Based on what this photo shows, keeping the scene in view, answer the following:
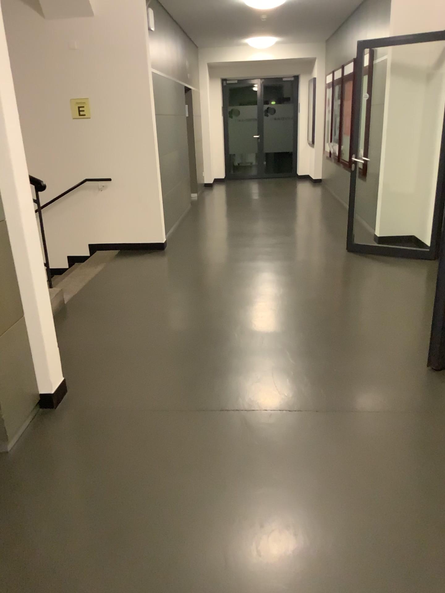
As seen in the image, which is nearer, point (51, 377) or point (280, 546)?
point (280, 546)

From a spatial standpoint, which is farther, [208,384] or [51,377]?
[208,384]

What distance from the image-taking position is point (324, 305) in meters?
4.09

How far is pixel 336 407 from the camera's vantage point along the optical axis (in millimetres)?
2650

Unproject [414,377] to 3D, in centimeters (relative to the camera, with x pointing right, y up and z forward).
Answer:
(116, -52, 293)

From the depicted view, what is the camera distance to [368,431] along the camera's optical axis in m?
2.44

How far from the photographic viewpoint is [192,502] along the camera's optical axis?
6.70 ft

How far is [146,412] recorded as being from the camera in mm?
2686

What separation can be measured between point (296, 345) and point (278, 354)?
7.6 inches

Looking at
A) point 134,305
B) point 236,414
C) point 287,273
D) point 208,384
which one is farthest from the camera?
point 287,273

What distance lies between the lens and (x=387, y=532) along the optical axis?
1.85 meters

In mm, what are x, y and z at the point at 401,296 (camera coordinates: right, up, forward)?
(1527, -55, 4168)

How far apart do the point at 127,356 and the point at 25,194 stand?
132 cm

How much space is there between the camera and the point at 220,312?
403 centimetres

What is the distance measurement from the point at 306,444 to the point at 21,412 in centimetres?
143

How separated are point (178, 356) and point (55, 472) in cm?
123

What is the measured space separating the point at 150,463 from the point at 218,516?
0.47m

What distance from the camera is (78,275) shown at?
4.98m

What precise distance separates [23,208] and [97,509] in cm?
147

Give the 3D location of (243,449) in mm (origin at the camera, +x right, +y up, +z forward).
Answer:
(105, -766, 2352)

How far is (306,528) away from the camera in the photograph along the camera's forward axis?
6.20 ft

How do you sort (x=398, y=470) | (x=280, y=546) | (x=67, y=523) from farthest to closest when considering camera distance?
(x=398, y=470) → (x=67, y=523) → (x=280, y=546)
